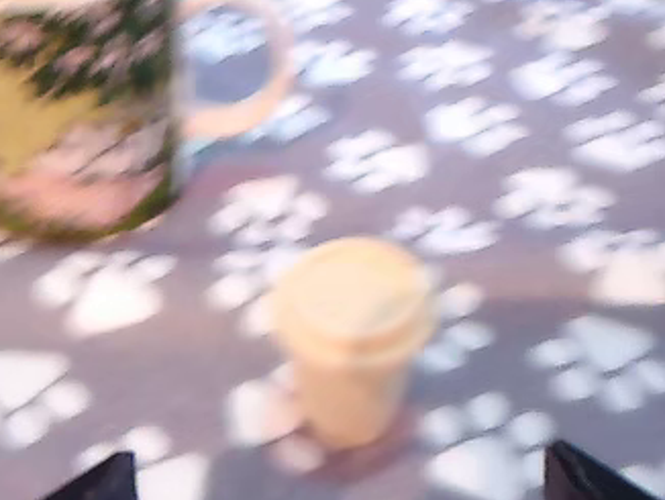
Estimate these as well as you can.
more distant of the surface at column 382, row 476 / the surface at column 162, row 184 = the surface at column 162, row 184
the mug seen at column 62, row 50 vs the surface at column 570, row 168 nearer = the mug seen at column 62, row 50
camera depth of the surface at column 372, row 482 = 21.2 cm
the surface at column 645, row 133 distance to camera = 32.0 cm
